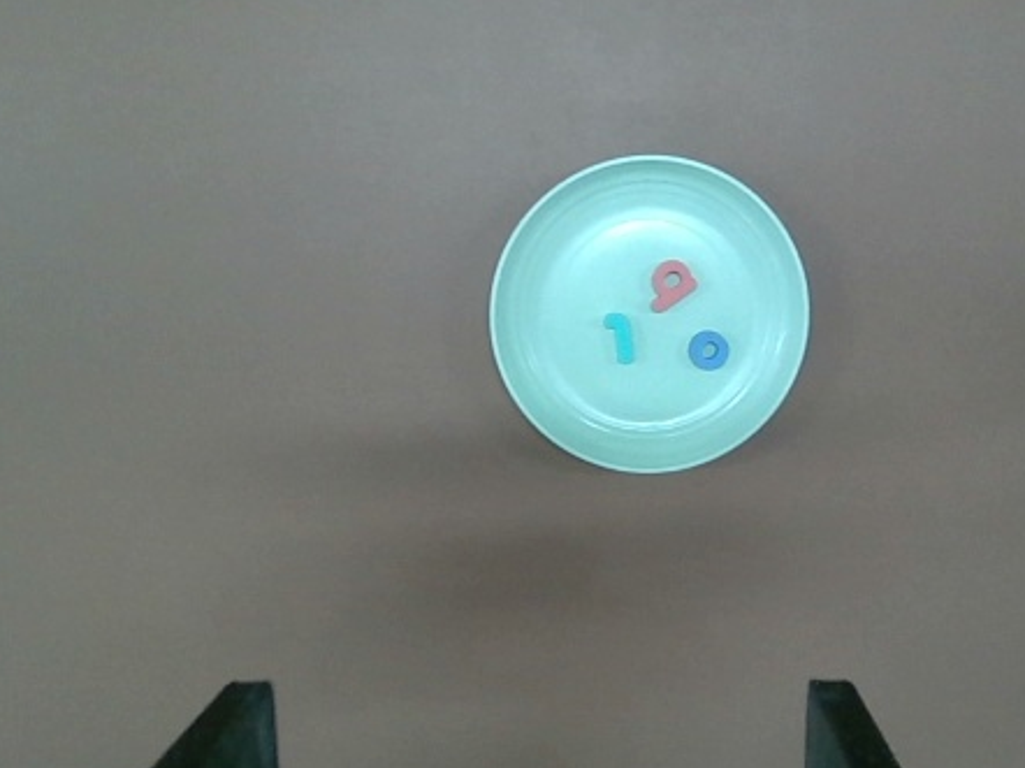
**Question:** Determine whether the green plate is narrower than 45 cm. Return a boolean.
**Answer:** true

